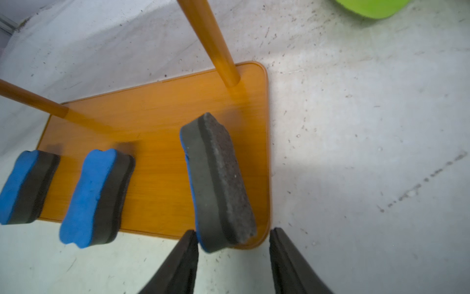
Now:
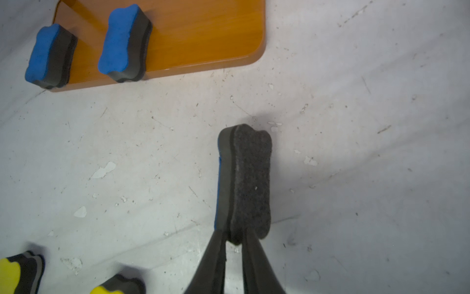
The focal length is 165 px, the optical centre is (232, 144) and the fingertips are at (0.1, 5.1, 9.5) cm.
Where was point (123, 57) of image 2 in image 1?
[87, 230]
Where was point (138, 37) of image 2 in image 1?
[113, 190]
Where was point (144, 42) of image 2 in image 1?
[121, 190]
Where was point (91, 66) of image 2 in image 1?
[65, 201]
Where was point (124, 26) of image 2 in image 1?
[96, 180]
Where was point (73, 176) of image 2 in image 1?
out of view
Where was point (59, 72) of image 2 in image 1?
[29, 208]
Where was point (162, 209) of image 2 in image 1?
out of view
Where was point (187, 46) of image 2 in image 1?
[170, 205]
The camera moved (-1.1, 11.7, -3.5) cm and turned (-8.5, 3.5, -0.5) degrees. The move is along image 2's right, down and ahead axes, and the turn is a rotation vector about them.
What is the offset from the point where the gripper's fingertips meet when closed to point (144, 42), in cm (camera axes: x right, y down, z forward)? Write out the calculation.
Same point in image 1: (121, 190)
Lens distortion: small, but non-square pixels can throw off triangulation
Depth: about 17.6 cm
Right of the camera: about -9.4 cm
Down from the camera: about -10.1 cm
From the fingertips = (right, down, depth) - fingertips = (-9.4, -10.1, 17.6) - (0.1, 5.1, 9.5) = (-9.5, -15.2, 8.1) cm
Is that point where the fingertips would close? no
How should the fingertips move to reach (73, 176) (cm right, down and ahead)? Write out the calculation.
Same point in image 1: out of view, so can't triangulate
Depth: about 19.2 cm
Right of the camera: about -18.5 cm
Down from the camera: about 3.5 cm
From the fingertips = (right, down, depth) - fingertips = (-18.5, 3.5, 19.2) - (0.1, 5.1, 9.5) = (-18.6, -1.6, 9.7) cm
Is that point where the fingertips would close? no
